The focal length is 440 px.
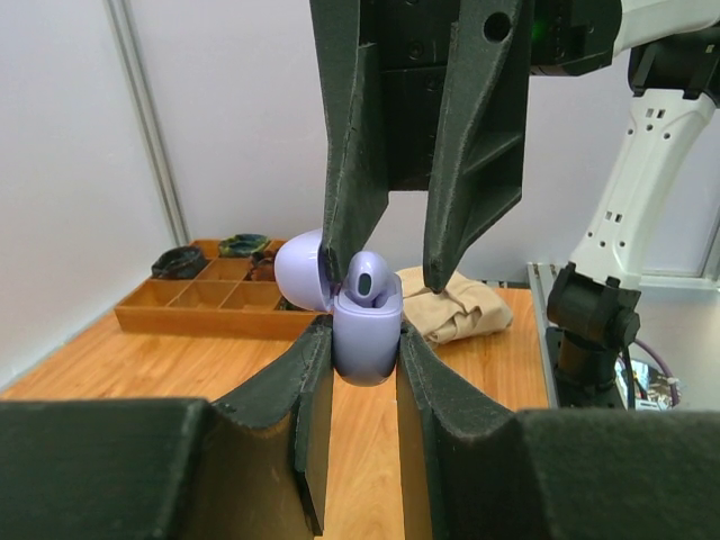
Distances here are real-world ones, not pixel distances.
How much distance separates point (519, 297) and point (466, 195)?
630mm

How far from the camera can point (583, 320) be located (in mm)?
464

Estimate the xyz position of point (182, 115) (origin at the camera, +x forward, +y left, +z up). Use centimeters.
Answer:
(84.5, 35.7, 30.7)

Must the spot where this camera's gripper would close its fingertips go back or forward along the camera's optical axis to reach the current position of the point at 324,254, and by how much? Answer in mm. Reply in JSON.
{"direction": "back", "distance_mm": 22}

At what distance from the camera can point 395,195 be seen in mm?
819

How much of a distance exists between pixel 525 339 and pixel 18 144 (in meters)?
0.78

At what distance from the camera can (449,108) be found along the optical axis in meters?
0.13

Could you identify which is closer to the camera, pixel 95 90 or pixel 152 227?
pixel 95 90

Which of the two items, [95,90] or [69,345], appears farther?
[95,90]

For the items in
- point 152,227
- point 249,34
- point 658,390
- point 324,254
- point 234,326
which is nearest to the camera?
point 324,254

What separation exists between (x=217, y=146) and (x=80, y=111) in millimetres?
230

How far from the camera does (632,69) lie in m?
0.43

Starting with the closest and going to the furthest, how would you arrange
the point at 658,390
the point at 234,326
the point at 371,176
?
the point at 371,176 < the point at 658,390 < the point at 234,326

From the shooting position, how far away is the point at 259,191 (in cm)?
88.5

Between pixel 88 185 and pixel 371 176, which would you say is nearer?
pixel 371 176

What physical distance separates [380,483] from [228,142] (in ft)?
2.24

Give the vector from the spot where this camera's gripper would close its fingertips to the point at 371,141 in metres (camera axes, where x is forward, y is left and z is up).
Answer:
(0.012, -0.003, 0.067)

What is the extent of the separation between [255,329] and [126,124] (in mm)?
489

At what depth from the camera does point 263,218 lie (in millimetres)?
910

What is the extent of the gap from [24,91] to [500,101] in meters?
0.75

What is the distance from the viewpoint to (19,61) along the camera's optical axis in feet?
2.04

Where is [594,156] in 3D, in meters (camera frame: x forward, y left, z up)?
(0.717, -0.374, 0.193)

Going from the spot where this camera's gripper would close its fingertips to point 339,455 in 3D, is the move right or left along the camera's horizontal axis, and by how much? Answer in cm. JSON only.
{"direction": "left", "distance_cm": 2.9}

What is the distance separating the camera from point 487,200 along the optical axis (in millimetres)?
163

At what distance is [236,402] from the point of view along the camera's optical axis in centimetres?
7.8

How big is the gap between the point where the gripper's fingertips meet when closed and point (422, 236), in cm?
71.3

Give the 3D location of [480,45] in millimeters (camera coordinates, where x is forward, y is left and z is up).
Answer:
(131, -34, 69)
